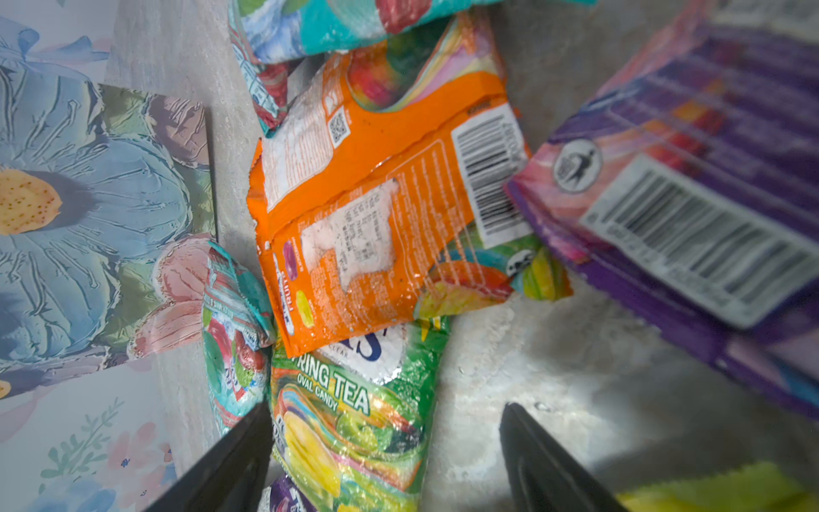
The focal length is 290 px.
Q1. Is the straight-line distance between the gripper's fingertips and the orange packet @ [373, 180] at most 17 centimetres?
A1. Yes

Q2. Along the image's horizontal axis, which side of the green packet @ [351, 393] do the jaws fall on?
A2. Right

Q3. is the green packet @ [351, 393] down or up from the orange packet @ [373, 180] in the frame
A3. Down

